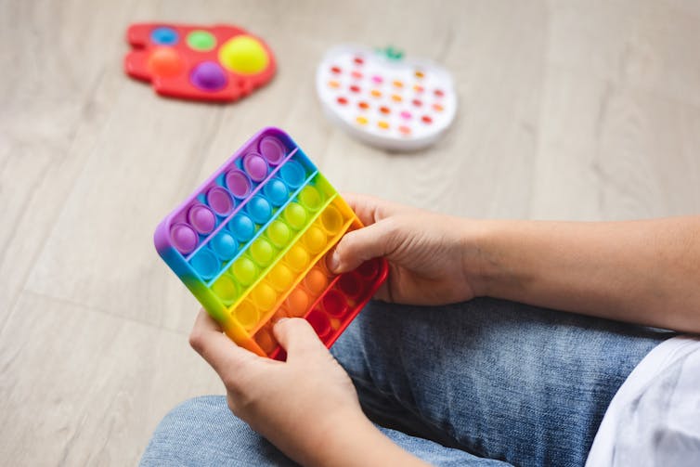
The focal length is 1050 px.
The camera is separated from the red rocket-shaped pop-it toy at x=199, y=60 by 96.7 centimeters.
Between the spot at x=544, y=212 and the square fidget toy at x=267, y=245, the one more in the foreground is the square fidget toy at x=267, y=245.
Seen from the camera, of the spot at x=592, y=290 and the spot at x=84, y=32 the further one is the spot at x=84, y=32.
